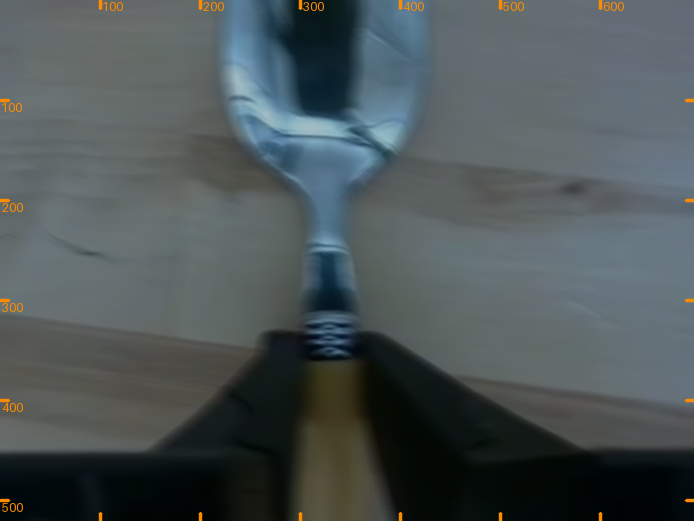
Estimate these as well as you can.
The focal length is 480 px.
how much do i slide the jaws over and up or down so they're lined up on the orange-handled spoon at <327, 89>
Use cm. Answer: 0 to the left and 6 up
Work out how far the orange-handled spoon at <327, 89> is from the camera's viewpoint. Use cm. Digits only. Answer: 10
